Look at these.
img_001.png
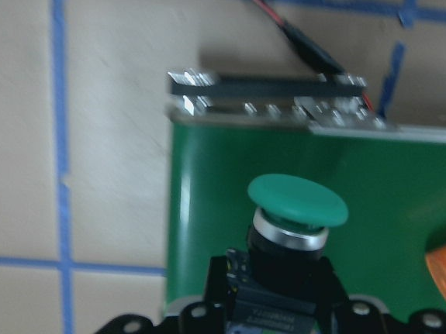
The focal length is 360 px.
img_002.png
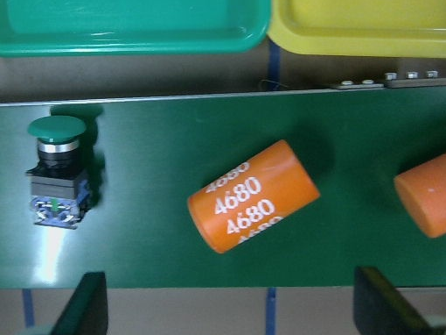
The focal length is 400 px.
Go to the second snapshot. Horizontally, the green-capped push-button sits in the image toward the left.
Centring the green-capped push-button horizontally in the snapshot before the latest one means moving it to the left.
